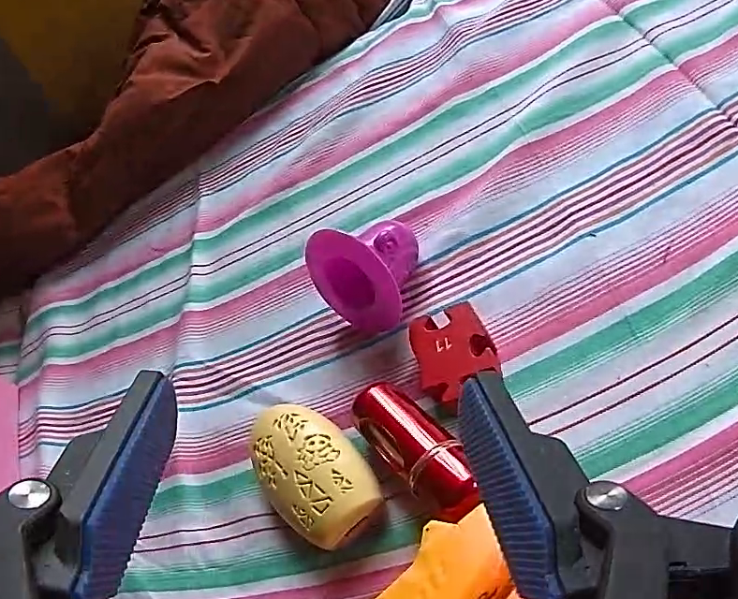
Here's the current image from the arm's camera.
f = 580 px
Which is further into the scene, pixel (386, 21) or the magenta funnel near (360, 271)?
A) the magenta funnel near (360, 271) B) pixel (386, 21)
B
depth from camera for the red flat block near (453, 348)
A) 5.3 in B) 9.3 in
B
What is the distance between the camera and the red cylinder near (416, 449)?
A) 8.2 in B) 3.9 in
A
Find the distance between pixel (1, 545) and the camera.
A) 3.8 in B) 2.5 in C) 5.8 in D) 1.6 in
B
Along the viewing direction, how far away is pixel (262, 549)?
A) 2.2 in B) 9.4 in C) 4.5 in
B
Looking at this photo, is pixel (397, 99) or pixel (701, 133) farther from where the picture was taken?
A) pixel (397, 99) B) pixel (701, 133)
A
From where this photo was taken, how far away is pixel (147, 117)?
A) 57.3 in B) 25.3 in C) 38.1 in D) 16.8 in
D
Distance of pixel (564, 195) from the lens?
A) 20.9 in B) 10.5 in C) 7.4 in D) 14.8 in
B
